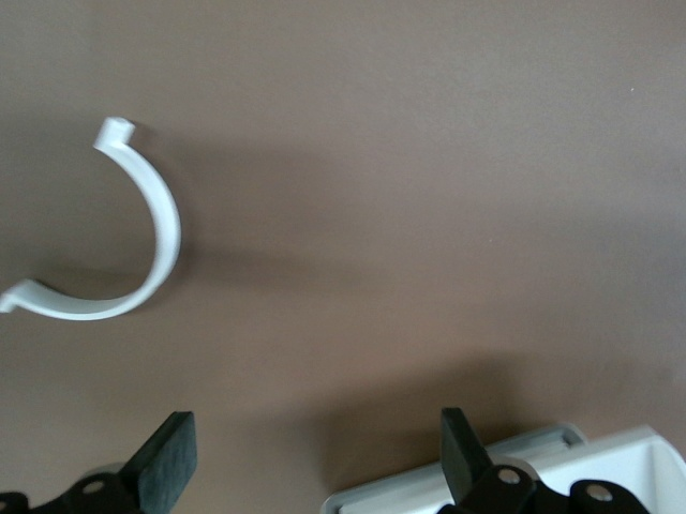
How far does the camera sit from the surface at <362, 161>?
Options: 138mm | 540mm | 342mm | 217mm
342mm
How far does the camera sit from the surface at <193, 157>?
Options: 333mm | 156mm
333mm
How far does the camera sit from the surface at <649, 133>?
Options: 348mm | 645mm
348mm
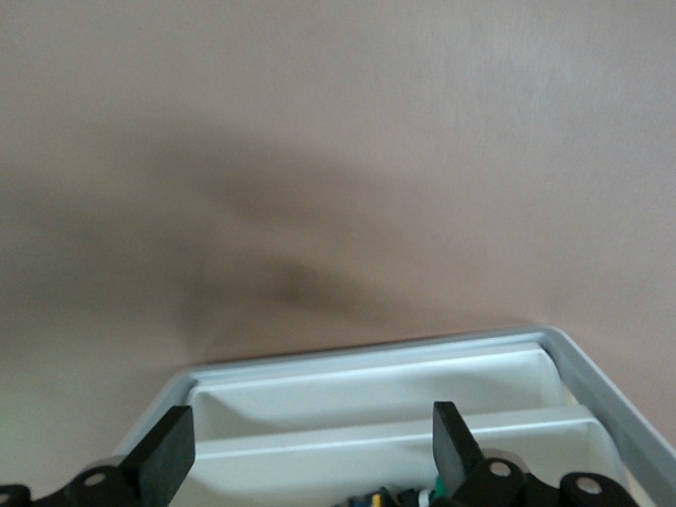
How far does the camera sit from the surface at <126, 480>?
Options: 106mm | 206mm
106mm
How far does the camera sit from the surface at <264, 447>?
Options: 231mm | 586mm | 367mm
231mm
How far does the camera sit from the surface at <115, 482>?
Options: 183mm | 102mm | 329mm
102mm
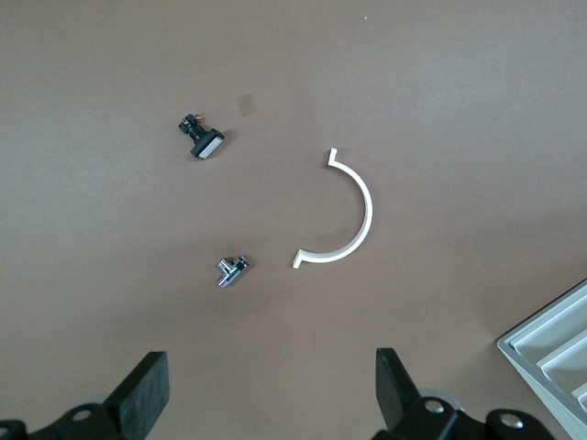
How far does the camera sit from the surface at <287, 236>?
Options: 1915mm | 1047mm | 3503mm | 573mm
573mm
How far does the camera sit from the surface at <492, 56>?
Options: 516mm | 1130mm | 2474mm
516mm
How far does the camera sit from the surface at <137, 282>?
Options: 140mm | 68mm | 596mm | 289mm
596mm
